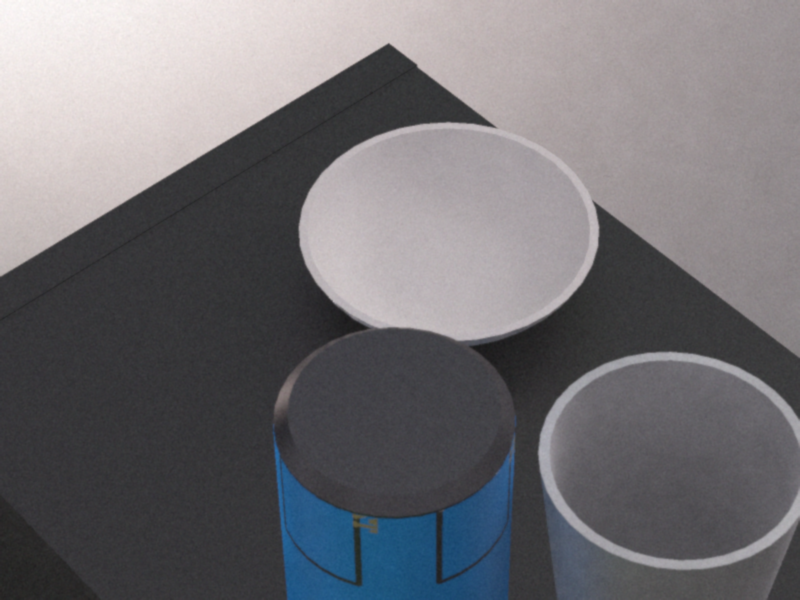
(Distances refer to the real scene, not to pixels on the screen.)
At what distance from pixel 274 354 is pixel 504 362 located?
3.14 inches

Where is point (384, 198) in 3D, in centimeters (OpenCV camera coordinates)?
(-0.6, -3.7, 83.5)

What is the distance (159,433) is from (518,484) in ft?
0.401

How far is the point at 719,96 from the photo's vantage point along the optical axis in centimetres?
128.7

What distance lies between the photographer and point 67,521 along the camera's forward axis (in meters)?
0.751

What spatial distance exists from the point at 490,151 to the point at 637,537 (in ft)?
0.599

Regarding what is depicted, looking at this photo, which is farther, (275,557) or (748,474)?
(275,557)

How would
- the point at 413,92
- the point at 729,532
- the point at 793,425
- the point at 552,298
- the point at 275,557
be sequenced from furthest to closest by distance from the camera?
the point at 413,92 > the point at 552,298 > the point at 275,557 > the point at 729,532 > the point at 793,425

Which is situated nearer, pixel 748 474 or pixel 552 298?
pixel 748 474

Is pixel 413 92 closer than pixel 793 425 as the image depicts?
No

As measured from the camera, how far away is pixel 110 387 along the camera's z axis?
2.588 ft

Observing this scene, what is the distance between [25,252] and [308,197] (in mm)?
715

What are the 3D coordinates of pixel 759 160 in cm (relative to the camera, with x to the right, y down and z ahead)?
(20.6, -8.0, 131.7)

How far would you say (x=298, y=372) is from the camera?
63.5cm

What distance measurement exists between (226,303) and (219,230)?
36mm

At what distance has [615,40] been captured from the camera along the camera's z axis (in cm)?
127.0

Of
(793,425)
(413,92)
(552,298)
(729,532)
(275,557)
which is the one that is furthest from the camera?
(413,92)

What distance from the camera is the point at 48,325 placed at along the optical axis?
0.808 m

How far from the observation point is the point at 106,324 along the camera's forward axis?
2.650 ft

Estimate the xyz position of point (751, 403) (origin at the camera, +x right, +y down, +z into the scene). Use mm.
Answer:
(101, 30, 661)

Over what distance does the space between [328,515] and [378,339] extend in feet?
0.182

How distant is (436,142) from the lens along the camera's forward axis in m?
0.839

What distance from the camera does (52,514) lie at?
29.66 inches
